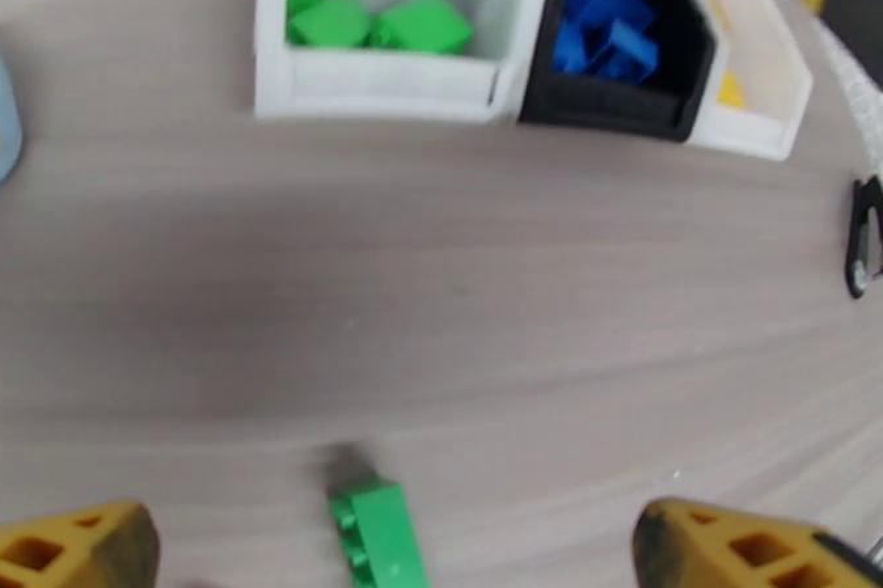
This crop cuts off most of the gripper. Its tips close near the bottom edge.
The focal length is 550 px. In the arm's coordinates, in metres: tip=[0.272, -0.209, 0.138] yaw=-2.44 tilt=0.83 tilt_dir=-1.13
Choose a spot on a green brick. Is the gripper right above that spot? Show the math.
Green brick: at (371, 514)
Where the gripper would land: (301, 490)
Gap right in the image ≈ 0.021 m
Gap up in the image ≈ -0.006 m
Image right, in the arm's axes = (cos(yaw), sin(yaw)) = (cos(-2.44), sin(-2.44)) = (-0.764, -0.645)
Image up, in the arm's axes = (-sin(yaw), cos(yaw)) = (0.645, -0.764)
Move = gap right × image right + gap up × image up = 0.021 × (-0.764, -0.645) + (-0.006) × (0.645, -0.764) = (-0.020, -0.009) m
New position = tip + move = (0.272, -0.209) + (-0.020, -0.009) = (0.252, -0.218) m
Distance to move = √((-0.020)² + (-0.009)²) = 0.022 m
Lined up (within 0.02 m)? 0.022 ≥ 0.02, so no
